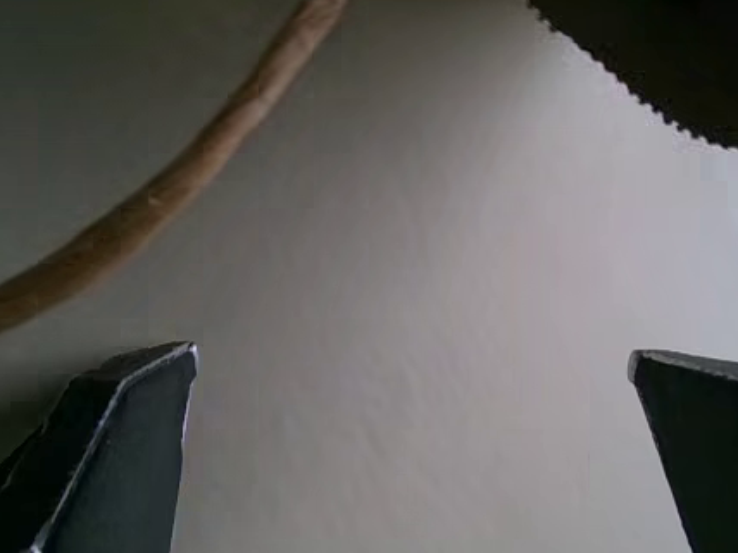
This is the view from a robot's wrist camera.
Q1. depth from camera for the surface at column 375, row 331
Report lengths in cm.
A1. 12.6 centimetres

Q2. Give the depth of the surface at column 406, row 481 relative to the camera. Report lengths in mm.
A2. 121 millimetres

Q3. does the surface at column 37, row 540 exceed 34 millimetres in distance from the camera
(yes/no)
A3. Yes

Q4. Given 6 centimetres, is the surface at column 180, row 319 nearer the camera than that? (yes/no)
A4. No

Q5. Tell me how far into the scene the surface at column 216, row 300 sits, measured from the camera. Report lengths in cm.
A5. 10.6 centimetres

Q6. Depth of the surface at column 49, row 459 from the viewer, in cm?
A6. 6.4 centimetres

